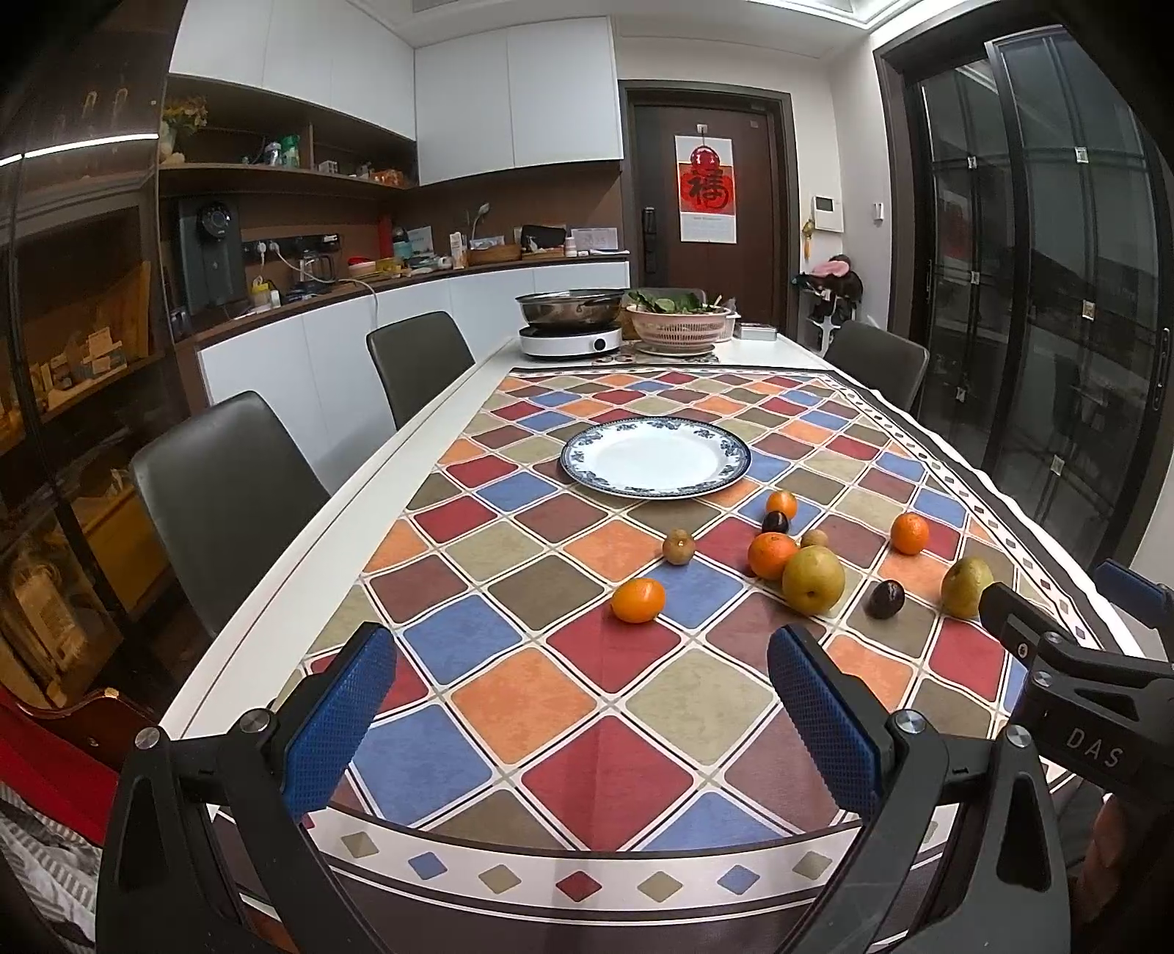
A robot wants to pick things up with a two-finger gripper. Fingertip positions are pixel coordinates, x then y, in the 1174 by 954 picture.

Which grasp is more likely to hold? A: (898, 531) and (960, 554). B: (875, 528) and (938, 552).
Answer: B

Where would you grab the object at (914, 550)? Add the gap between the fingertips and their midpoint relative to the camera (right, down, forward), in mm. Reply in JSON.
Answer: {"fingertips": [[875, 533], [937, 551]], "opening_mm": 69, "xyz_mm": [303, 40, 341]}

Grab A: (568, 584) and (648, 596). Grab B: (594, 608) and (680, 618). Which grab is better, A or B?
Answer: B

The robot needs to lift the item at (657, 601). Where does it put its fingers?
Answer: [[599, 611], [675, 609]]

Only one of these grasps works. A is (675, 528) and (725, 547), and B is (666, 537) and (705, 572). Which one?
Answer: B

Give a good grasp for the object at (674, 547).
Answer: [[639, 550], [716, 560]]

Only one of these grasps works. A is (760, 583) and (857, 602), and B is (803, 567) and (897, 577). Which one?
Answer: A

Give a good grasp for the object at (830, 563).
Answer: [[765, 608], [847, 576]]

